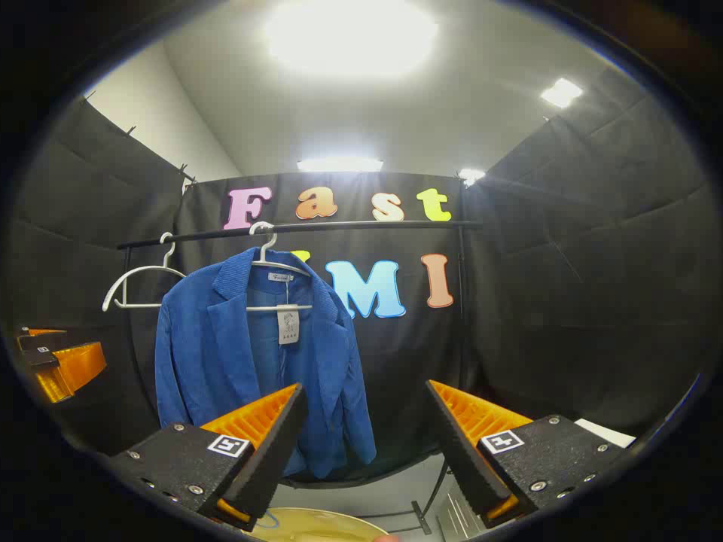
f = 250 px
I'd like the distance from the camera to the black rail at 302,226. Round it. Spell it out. forty-six centimetres
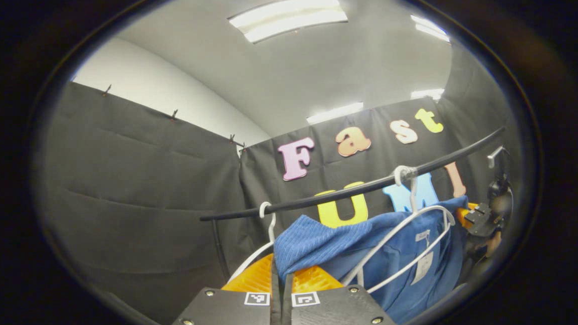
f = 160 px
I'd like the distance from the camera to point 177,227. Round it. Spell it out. sixty-one centimetres
